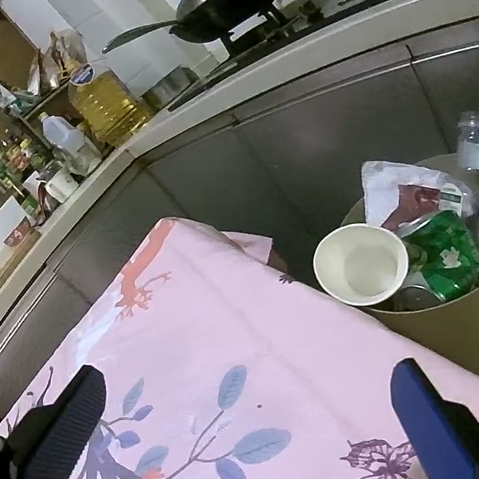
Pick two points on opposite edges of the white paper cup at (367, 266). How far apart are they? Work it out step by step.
Real size ≈ 7.8 cm
Edge pixels: (315, 250), (405, 279)
Size in the image = √((405 − 315)² + (279 − 250)²) = 95 px
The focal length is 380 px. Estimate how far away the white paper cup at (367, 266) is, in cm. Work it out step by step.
Depth = focal length × real size ÷ size in the image = 380 × 7.8 ÷ 95 = 31.2 cm
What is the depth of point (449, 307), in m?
0.249
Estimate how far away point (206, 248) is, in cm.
47.7
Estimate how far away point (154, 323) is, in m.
0.445
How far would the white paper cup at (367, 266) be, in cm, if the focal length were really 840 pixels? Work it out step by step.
Depth = focal length × real size ÷ size in the image = 840 × 7.8 ÷ 95 = 69.0 cm
